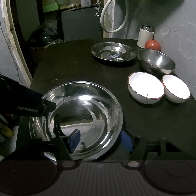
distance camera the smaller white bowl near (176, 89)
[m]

0.257

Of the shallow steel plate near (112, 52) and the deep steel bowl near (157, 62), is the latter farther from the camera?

no

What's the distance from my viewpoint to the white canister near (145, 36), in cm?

41.3

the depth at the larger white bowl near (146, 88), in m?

0.258

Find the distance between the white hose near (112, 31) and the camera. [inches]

24.6

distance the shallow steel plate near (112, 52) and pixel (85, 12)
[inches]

30.5

